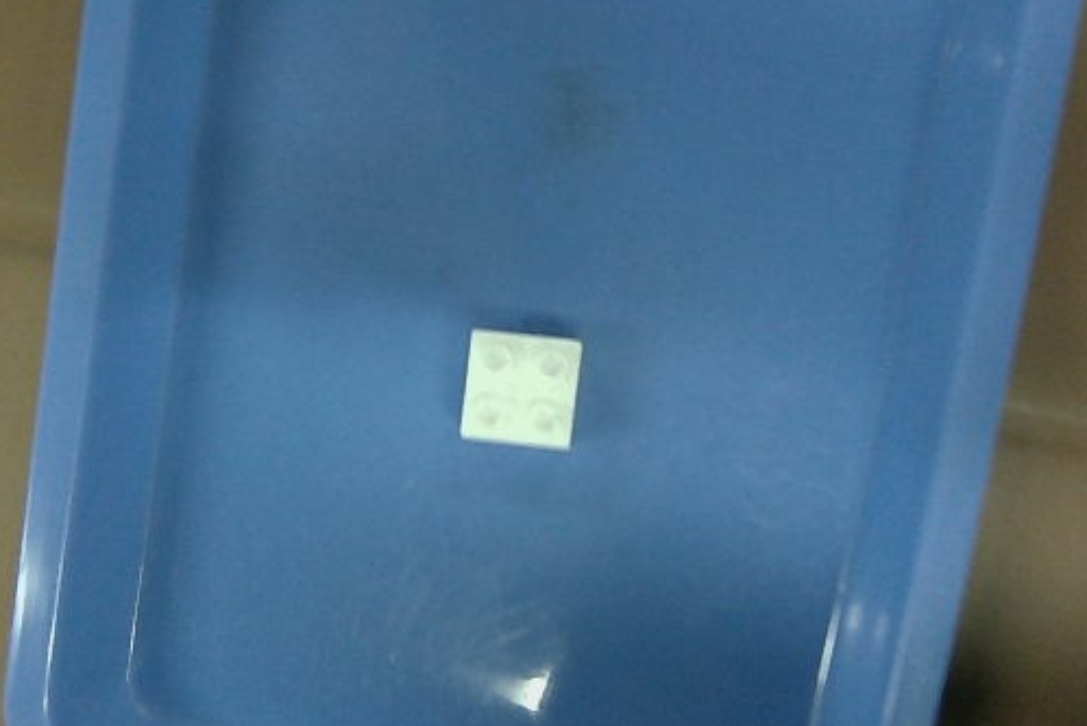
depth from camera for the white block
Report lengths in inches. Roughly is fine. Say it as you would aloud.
Twelve inches.
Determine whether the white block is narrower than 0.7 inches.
No.
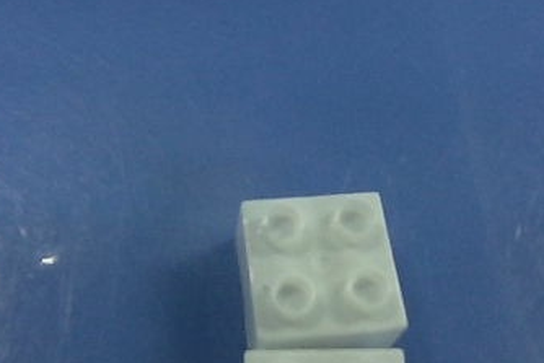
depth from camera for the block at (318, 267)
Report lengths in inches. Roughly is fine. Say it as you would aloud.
Six inches.
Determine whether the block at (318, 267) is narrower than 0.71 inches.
No.
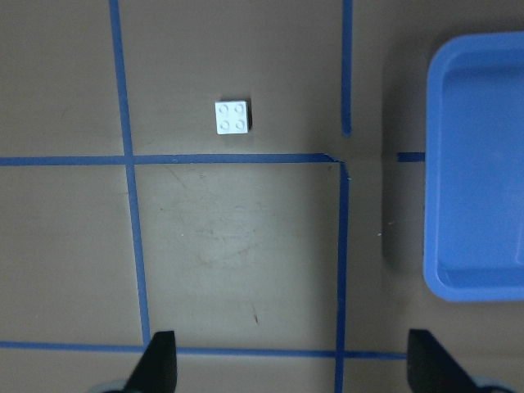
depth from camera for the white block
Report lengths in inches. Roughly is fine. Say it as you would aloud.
Sixteen inches.
